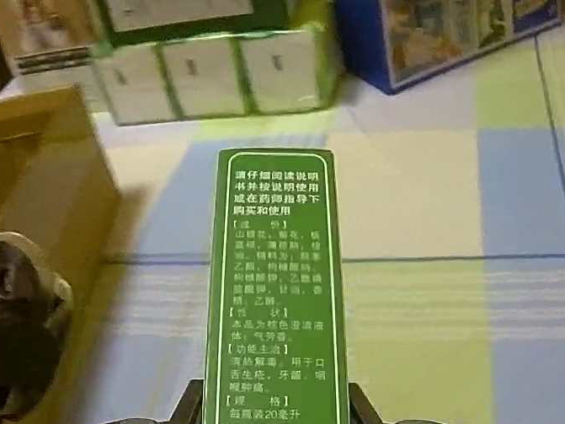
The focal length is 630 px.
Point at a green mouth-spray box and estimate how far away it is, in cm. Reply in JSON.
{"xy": [277, 338], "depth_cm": 12.4}
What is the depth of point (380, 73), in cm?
64.7
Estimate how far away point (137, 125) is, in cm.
71.4
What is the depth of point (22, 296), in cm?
19.7
